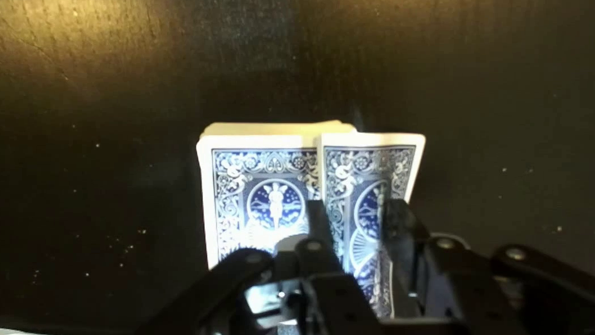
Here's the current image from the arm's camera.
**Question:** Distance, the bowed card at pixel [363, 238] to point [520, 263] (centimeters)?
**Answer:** Around 6.3 cm.

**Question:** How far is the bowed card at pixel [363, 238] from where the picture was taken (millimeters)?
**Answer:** Around 169 mm.

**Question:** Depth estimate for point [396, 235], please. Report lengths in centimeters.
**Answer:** Around 15.9 cm.

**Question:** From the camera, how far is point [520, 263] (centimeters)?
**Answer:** Around 11.7 cm.

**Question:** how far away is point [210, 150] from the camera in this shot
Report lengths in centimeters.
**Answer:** Around 17.7 cm.

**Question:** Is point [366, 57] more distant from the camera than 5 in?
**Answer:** Yes.

